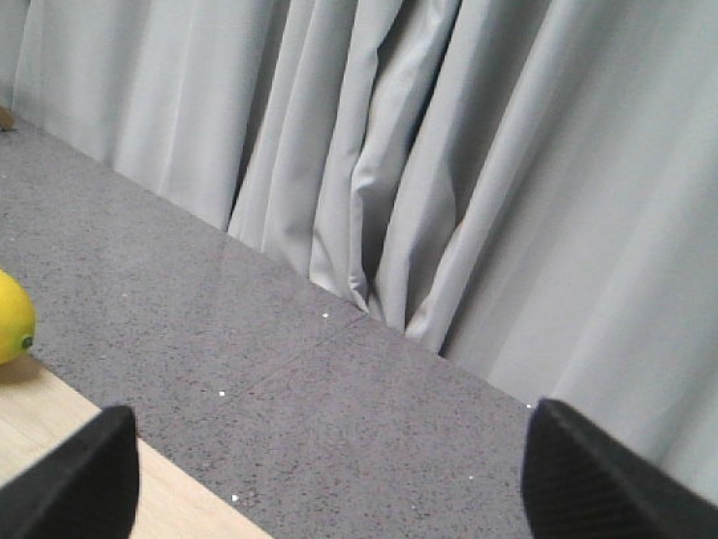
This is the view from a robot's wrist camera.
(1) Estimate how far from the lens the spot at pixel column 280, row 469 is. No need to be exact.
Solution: ~451 mm.
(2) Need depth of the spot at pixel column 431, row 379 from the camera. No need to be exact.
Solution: ~622 mm.
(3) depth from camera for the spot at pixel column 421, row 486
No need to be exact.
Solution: ~483 mm.
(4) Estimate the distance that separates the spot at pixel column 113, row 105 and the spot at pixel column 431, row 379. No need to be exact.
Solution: ~530 mm.
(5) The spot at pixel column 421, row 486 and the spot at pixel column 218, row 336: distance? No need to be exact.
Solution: ~217 mm.
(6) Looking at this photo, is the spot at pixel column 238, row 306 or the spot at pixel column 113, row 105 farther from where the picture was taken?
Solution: The spot at pixel column 113, row 105.
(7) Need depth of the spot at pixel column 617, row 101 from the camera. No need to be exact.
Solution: ~572 mm.
